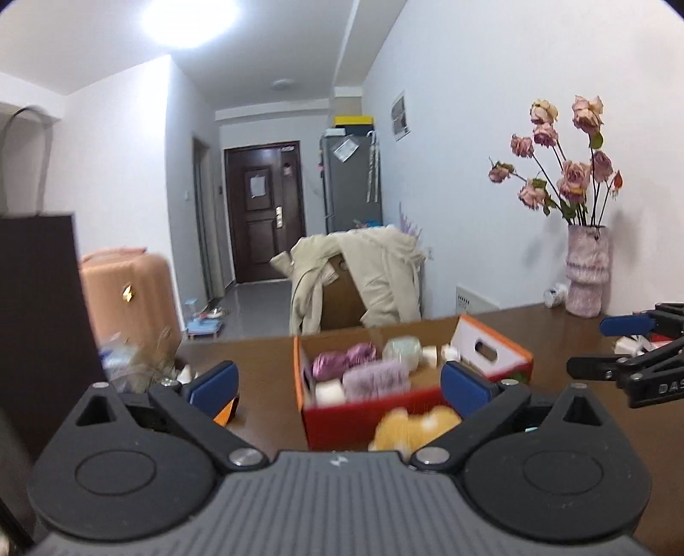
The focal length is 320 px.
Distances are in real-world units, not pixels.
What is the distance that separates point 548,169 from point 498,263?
20.05 inches

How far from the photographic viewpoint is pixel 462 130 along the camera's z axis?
4.458ft

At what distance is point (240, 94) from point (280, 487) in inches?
176.27

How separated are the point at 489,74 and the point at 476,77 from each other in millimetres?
105

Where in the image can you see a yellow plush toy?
(417, 430)

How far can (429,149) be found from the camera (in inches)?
70.85

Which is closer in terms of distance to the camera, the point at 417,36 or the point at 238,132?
the point at 417,36

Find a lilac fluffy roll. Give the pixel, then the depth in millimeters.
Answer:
[375,379], 434 millimeters

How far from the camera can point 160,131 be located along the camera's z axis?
7.400 feet

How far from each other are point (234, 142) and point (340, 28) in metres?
2.69

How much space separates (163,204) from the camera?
2.42 m

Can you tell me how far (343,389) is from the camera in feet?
1.44

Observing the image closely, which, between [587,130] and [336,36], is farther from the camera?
[336,36]

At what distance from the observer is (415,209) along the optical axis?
2223 mm

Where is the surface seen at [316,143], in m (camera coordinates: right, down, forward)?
(-0.365, -2.119, 4.461)

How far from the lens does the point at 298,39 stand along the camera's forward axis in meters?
2.30

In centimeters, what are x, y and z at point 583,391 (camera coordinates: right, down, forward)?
(7.6, 3.3, 7.5)

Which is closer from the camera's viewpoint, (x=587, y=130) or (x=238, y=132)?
(x=587, y=130)

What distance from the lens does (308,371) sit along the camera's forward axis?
0.51 metres
